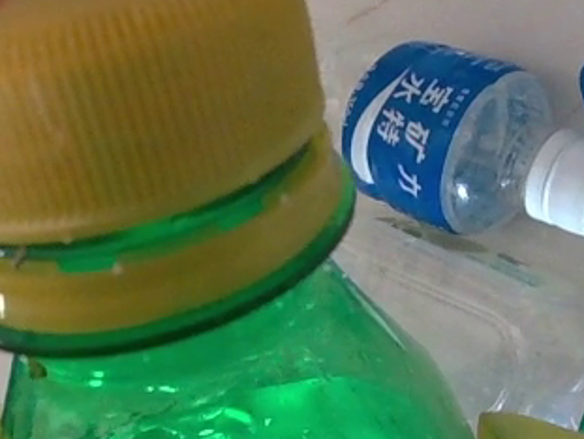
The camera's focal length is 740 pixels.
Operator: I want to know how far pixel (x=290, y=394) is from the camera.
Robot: 72 millimeters.
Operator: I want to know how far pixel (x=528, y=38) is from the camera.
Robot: 283 millimeters.
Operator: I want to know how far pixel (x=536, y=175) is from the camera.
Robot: 234 millimeters.
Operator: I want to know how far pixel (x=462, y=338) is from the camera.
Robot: 245 millimeters.
